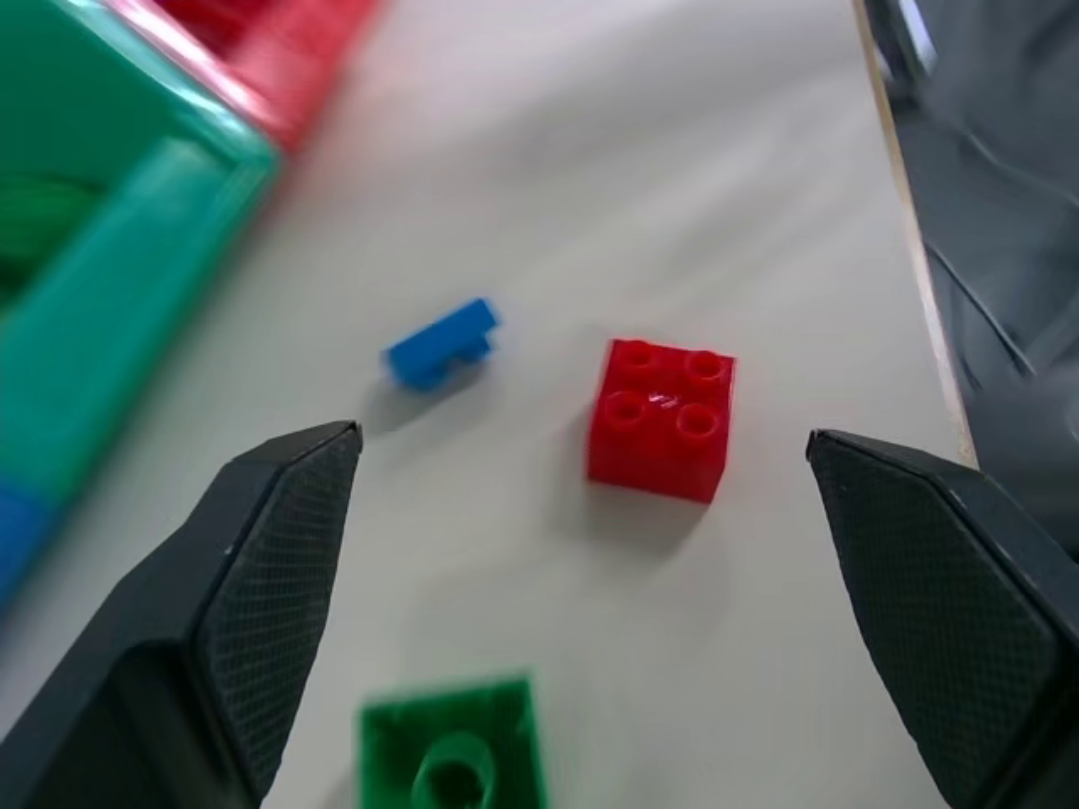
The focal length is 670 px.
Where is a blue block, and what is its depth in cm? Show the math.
Position in the image: (442, 342)
Endpoints: (394, 380), (497, 319)
Size in pixels = sqrt((497 - 394)**2 + (380 - 319)**2) = 120 px
Physical size ~ 3.3 cm
Distance from the camera = focal length * physical size / size in pixels = 670 * 3.3 / 120 = 18.4 cm
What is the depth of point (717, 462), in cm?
15.1
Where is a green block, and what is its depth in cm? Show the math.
Position in the image: (452, 759)
Endpoints: (361, 744), (538, 744)
Size in pixels = 538 - 361 = 177 px
Physical size ~ 3.1 cm
Distance from the camera = focal length * physical size / size in pixels = 670 * 3.1 / 177 = 11.7 cm
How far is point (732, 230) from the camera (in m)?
0.203
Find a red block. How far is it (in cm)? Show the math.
Position in the image: (661, 420)
Endpoints: (647, 493), (677, 348)
Size in pixels = sqrt((677 - 647)**2 + (493 - 348)**2) = 148 px
Physical size ~ 3.7 cm
Distance from the camera = focal length * physical size / size in pixels = 670 * 3.7 / 148 = 16.8 cm
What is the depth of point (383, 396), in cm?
18.6
